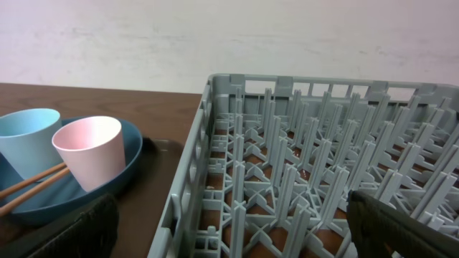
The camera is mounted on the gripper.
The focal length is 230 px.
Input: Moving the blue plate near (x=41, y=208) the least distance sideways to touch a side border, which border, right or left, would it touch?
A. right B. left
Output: B
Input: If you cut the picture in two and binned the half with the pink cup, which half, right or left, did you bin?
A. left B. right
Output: A
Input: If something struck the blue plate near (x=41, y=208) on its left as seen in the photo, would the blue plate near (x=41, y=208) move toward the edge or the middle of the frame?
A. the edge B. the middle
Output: B
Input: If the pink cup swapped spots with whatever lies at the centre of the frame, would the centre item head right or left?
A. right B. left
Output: B
